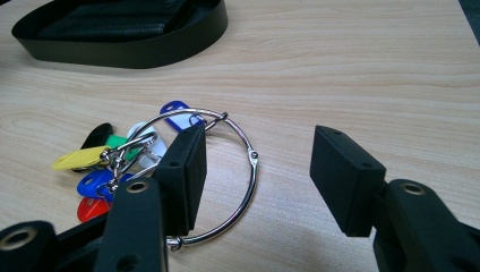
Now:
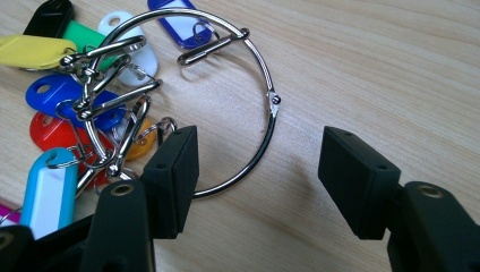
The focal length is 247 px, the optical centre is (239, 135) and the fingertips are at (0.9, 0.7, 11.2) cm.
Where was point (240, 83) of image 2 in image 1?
[228, 151]
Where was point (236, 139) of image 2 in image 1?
[227, 192]
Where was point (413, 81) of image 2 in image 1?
[368, 119]
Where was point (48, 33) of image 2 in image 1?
[95, 145]
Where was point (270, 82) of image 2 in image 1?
[248, 144]
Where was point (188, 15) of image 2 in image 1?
[185, 112]
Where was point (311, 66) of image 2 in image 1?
[282, 127]
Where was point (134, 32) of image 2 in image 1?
[149, 130]
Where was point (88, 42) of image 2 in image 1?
[120, 144]
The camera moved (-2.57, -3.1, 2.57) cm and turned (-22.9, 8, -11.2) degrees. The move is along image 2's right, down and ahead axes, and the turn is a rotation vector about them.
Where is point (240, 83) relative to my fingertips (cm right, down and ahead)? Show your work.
Match in image 1: (228, 151)
Lens distortion: small
Without the rotation = (228, 151) rotated by (22.9, -8, 11.2) degrees = (198, 43)
Shift in x = 198 - 240 = -42 px
Pixels from centre = 198 - 239 = -41 px
Depth = (focal length * move right - pixels from centre * move ahead) / shift = (247 * (-2.57) - (-41) * 2.57) / (-42) = (-634.79 - (-105.37)) / (-42) = -529.42 / (-42) = 12.6 cm
Right of the camera = (x - centre x) * depth / focal length = (240 - 239) * 12.6 / 247 = 0.1 cm
Down from the camera = (y - centre y) * depth / focal length = (83 - 135) * 12.6 / 247 = -2.7 cm
Offset = (right, down, depth) - fingertips = (0.1, -2.7, 12.6) - (0.9, 0.7, 11.2) = (-0.8, -3.4, 1.4) cm
Between the fingers? no
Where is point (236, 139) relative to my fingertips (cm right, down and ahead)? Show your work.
Match in image 1: (227, 192)
Lens distortion: small
Without the rotation = (227, 192) rotated by (22.9, -8, 11.2) degrees = (191, 86)
Shift in y = 86 - 139 = -53 px
Pixels from centre = 86 - 135 = -49 px
Depth = (focal length * move down - pixels from centre * move ahead) / shift = (247 * (-3.1) - (-49) * 2.57) / (-53) = (-765.7 - (-125.93)) / (-53) = -639.77 / (-53) = 12.1 cm
Right of the camera = (x - centre x) * depth / focal length = (236 - 239) * 12.1 / 247 = -0.1 cm
Down from the camera = (y - centre y) * depth / focal length = (139 - 135) * 12.1 / 247 = 0.2 cm
Offset = (right, down, depth) - fingertips = (-0.1, 0.2, 12.1) - (0.9, 0.7, 11.2) = (-1.0, -0.5, 0.9) cm
Between the fingers? maybe
